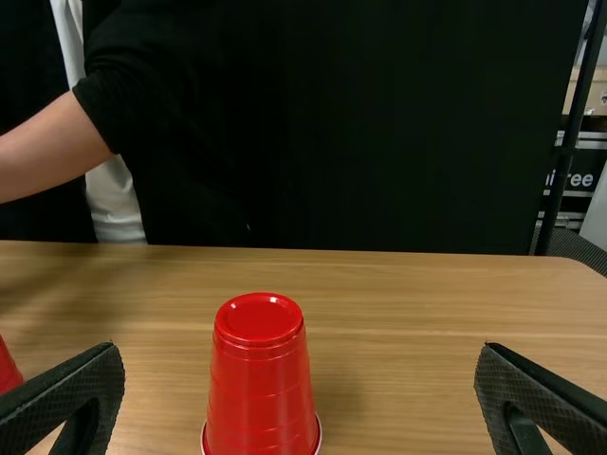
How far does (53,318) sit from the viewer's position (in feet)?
1.460

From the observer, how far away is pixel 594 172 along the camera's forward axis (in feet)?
6.508

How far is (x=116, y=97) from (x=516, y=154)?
855 millimetres

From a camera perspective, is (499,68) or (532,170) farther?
(532,170)

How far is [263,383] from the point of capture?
241mm

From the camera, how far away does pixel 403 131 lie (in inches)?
31.31

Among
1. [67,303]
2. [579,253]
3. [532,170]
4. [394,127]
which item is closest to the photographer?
[67,303]

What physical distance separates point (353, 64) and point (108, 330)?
618 millimetres

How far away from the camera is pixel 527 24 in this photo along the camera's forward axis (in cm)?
77.6

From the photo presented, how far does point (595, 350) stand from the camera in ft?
1.346

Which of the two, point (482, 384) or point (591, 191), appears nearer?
point (482, 384)

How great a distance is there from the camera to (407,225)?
0.877 meters

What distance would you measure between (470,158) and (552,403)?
2.909 feet

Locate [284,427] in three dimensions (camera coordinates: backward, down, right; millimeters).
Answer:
(-254, 138, -9)

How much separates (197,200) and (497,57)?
2.299 ft

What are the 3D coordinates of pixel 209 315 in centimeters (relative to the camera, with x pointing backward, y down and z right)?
(-46.0, 10.8, -11.0)

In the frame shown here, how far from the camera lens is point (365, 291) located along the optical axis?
0.524 meters

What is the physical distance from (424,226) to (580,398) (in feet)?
2.849

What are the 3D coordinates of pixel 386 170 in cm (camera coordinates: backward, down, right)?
(-81.2, -13.0, 19.6)

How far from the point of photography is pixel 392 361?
15.23 inches

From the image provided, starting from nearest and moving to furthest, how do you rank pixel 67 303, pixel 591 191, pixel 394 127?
1. pixel 67 303
2. pixel 394 127
3. pixel 591 191

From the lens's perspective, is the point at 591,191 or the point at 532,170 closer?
the point at 532,170

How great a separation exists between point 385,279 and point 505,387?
1.603ft
